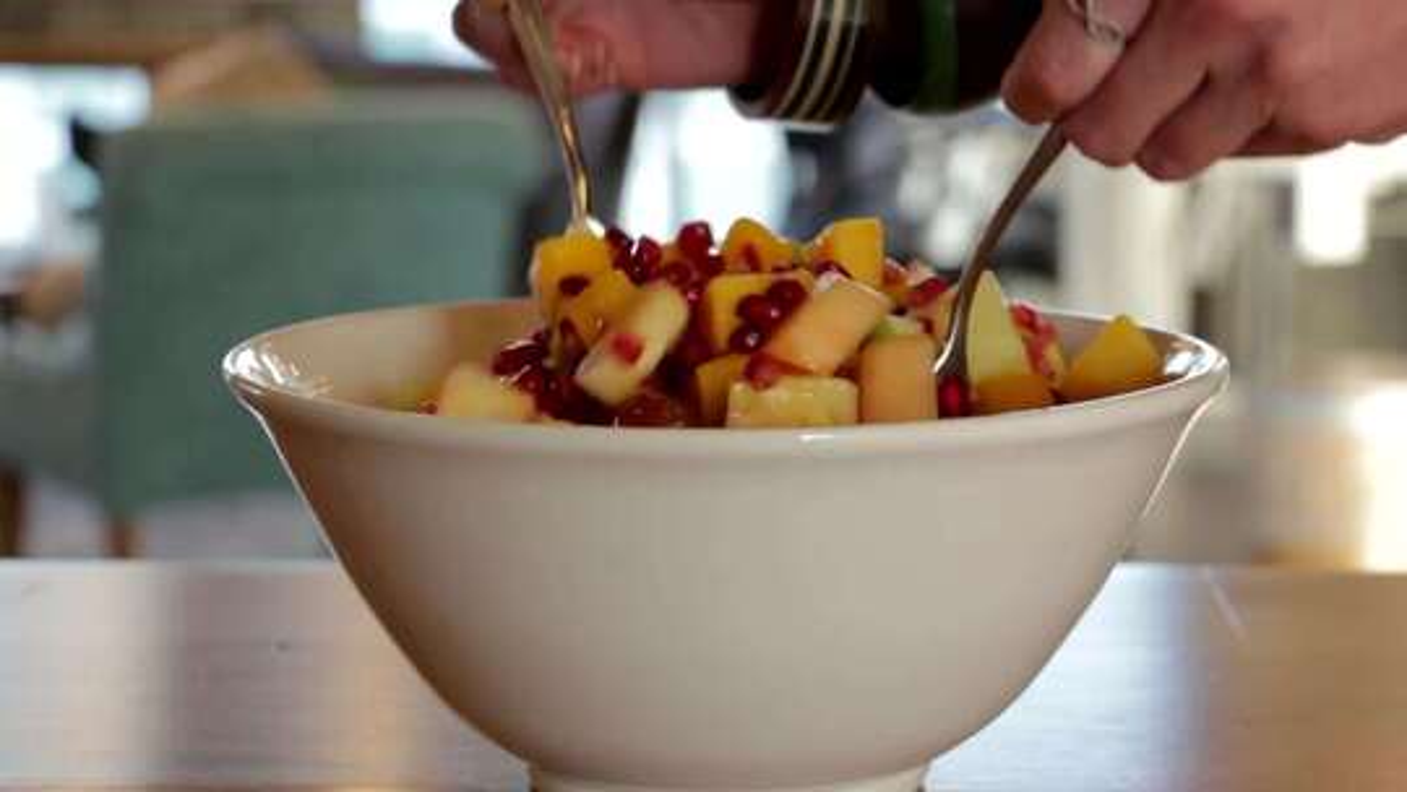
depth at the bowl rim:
79.6 centimeters
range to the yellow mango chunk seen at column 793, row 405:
84.6 centimeters
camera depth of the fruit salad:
86.4 centimeters
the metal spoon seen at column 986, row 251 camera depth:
94.1 centimeters
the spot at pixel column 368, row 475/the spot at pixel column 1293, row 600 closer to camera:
the spot at pixel column 368, row 475
